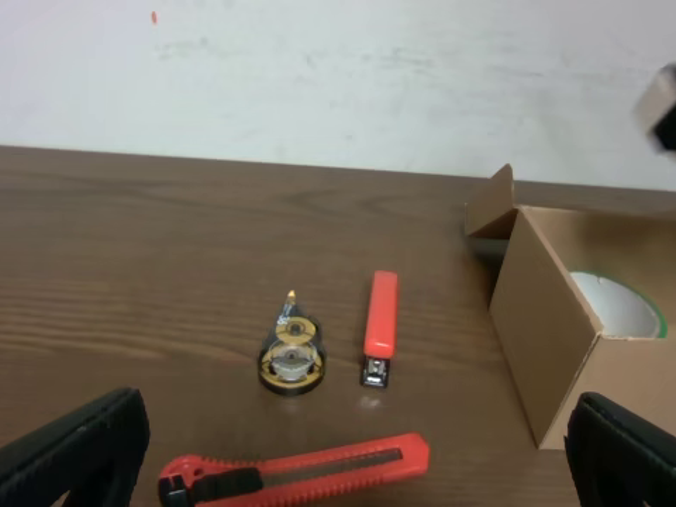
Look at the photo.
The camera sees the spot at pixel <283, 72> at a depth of 22 in.
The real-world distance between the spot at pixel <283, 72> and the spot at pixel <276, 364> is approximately 15 in.
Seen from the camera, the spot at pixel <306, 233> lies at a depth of 19 in.
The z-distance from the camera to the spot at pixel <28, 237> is 17 in.
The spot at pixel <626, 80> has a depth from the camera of 21 in.
